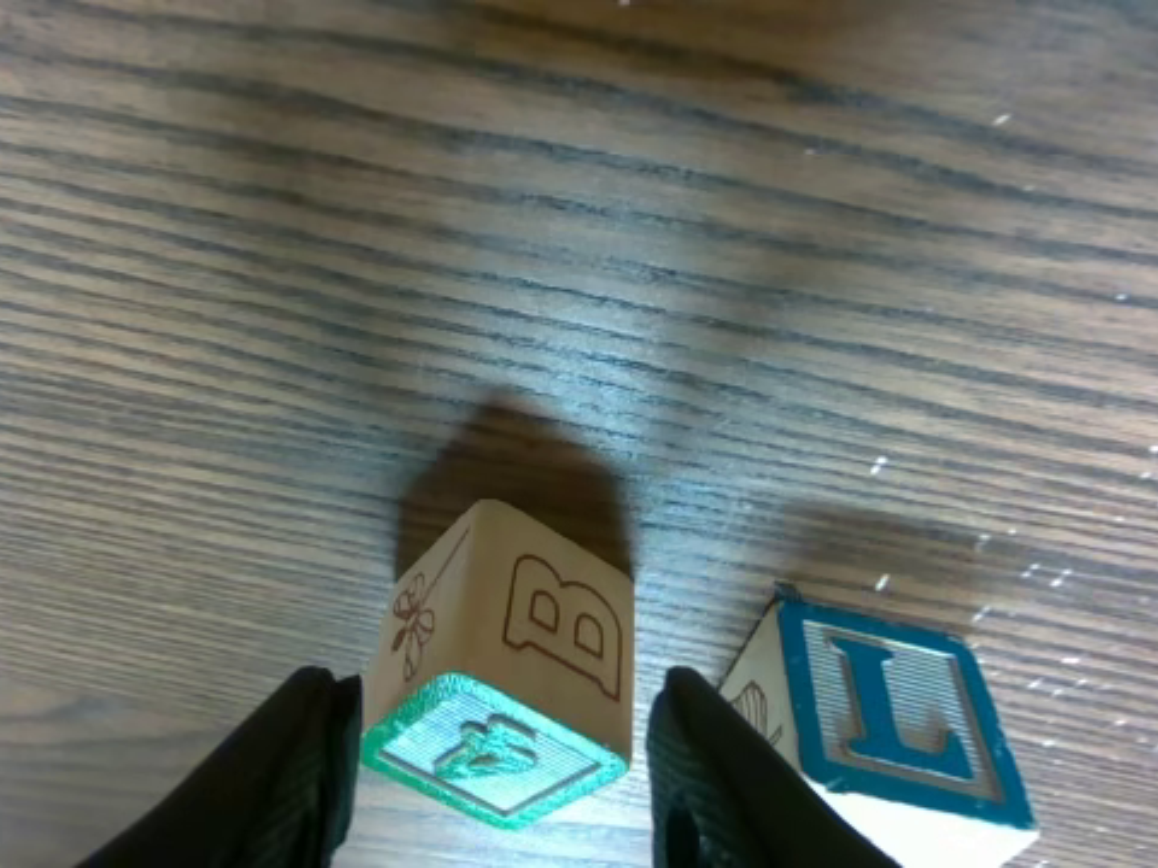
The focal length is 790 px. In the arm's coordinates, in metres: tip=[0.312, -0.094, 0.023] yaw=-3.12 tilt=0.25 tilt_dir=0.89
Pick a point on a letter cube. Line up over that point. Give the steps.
Letter cube: at (500, 678)
Spot straight below the gripper: (471, 705)
Offset right in the picture ≈ 0.003 m
Offset up in the picture ≈ 0.003 m
Picture right, in the arm's axes = (cos(yaw), sin(yaw)) = (cos(-3.12), sin(-3.12)) = (-1.000, -0.022)
Picture up, in the arm's axes = (-sin(yaw), cos(yaw)) = (0.022, -1.000)
Move = offset right * picture right + offset up * picture up = 0.003 * (-1.000, -0.022) + 0.003 * (0.022, -1.000) = (-0.003, -0.003) m
Target = tip + move = (0.312, -0.094) + (-0.003, -0.003) = (0.309, -0.097) m
Distance to move = sqrt((-0.003)^2 + (-0.003)^2) = 0.004 m
Lined up to begin with (within 0.02 m)? 0.004 < 0.02, so yes
